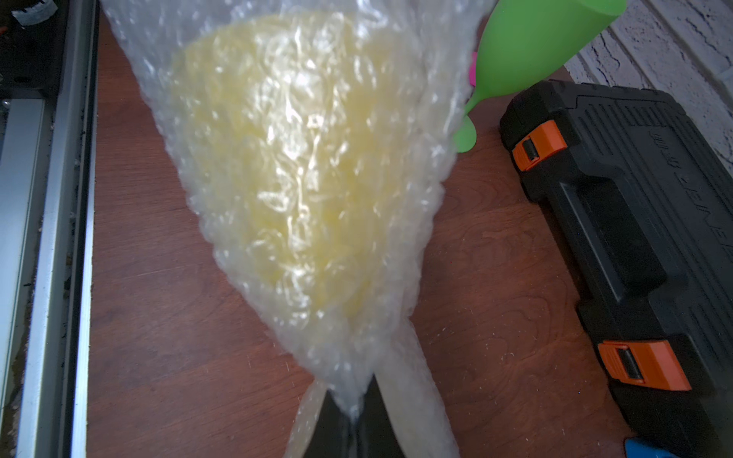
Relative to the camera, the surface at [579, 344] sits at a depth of 26.1 centimetres.
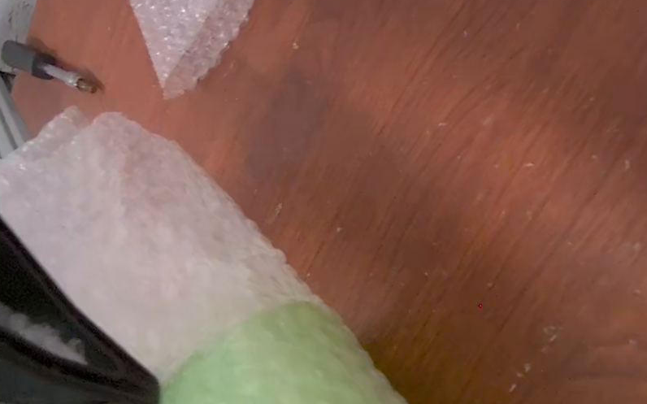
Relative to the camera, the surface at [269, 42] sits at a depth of 25.7 centimetres.
